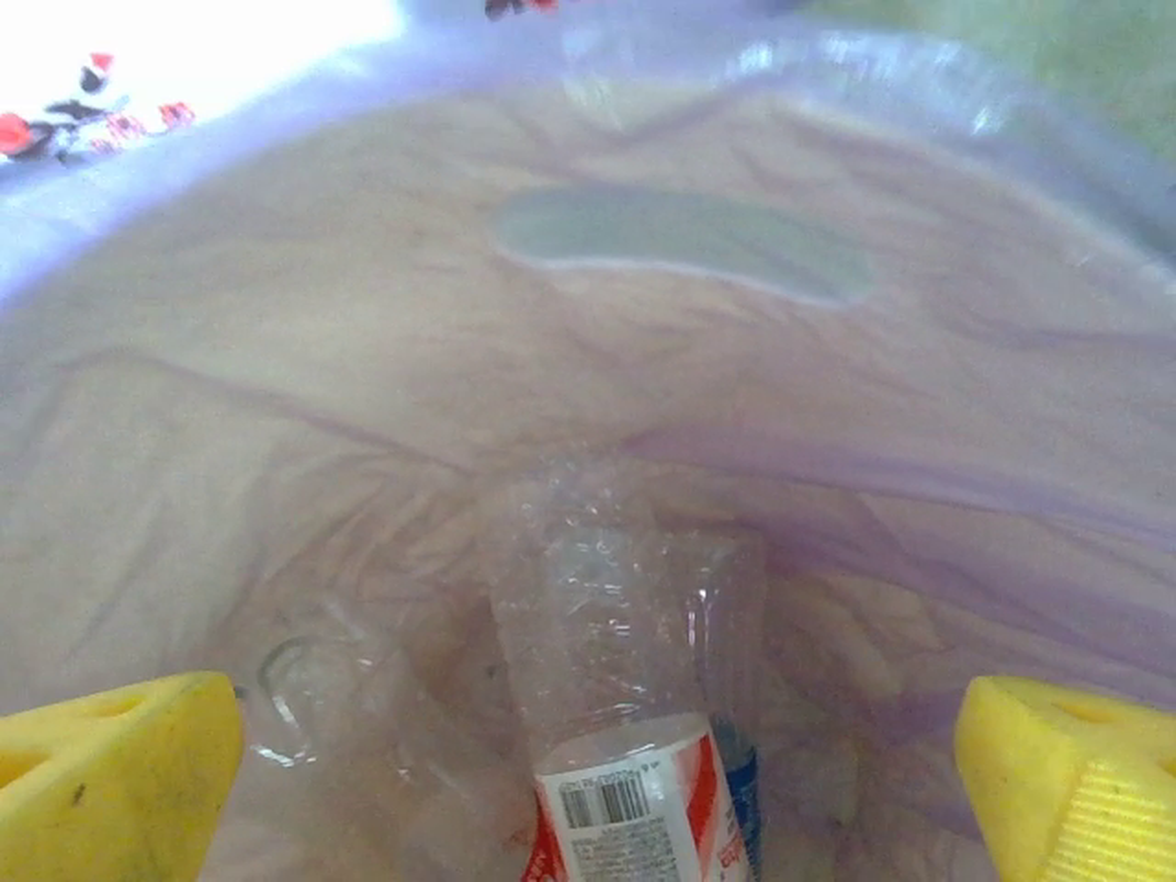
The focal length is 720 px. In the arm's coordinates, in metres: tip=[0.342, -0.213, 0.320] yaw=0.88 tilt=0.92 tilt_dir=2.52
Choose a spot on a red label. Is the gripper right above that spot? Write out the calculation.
Red label: at (621, 791)
Going straight down, the gripper lands at: (644, 719)
Error right in the picture: about -0.007 m
Error up in the picture: about -0.021 m
Picture right, in the arm's axes = (cos(yaw), sin(yaw)) = (cos(0.88), sin(0.88)) = (0.637, 0.771)
Picture up, in the arm's axes = (-sin(yaw), cos(yaw)) = (-0.771, 0.637)
Move = error right * picture right + error up * picture up = -0.007 * (0.637, 0.771) + (-0.021) * (-0.771, 0.637) = (0.012, -0.019) m
New position = tip + move = (0.342, -0.213) + (0.012, -0.019) = (0.354, -0.232) m
Distance to move = sqrt(0.012^2 + (-0.019)^2) = 0.022 m
Lined up (within 0.02 m)? 0.022 >= 0.02, so no
